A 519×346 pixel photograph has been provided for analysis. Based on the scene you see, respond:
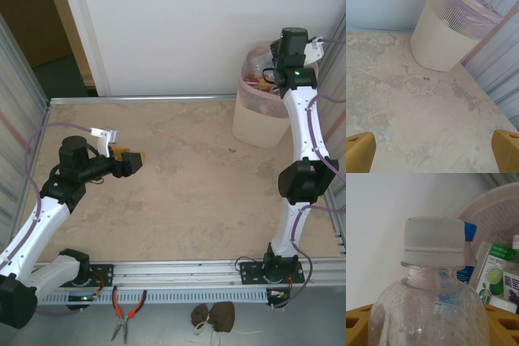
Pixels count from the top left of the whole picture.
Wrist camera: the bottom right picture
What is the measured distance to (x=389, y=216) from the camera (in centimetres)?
30.4

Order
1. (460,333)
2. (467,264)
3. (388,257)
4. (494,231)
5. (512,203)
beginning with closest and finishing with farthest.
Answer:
(460,333)
(512,203)
(467,264)
(494,231)
(388,257)

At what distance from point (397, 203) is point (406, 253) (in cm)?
27.0

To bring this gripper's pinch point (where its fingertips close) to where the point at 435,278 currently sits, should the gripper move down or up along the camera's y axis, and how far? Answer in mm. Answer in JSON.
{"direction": "up", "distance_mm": 25}

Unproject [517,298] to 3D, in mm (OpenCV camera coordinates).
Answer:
(102, 47, 172)

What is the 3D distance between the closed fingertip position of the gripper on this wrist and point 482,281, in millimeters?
132

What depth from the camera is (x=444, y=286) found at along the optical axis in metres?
0.063

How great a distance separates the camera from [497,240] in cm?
22.5

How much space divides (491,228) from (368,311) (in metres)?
0.204

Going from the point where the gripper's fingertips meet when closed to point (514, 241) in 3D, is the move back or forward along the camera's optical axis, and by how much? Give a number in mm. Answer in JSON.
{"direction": "forward", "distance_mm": 75}

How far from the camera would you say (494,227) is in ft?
0.706

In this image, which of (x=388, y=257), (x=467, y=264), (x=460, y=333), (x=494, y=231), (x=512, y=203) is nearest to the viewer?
(x=460, y=333)

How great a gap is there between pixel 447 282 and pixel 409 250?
0.92 inches

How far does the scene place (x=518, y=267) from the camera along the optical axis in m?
0.174

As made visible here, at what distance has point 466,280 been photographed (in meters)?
0.199

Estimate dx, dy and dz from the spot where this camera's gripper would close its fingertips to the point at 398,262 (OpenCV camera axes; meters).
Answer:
(-0.083, -0.025, 0.260)

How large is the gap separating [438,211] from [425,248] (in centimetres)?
31.8

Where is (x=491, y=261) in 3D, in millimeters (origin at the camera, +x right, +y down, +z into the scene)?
(82, 3, 200)

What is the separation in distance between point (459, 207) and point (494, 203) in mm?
220

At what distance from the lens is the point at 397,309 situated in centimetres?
5.9

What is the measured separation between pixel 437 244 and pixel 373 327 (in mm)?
47

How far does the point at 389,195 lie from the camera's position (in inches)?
11.42

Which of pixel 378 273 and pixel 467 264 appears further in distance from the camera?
pixel 378 273

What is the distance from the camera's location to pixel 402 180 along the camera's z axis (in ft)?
0.962

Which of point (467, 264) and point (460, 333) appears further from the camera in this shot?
point (467, 264)

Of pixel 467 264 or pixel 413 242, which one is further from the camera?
pixel 467 264

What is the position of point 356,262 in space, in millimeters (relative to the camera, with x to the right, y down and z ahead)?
(-167, 6, 302)
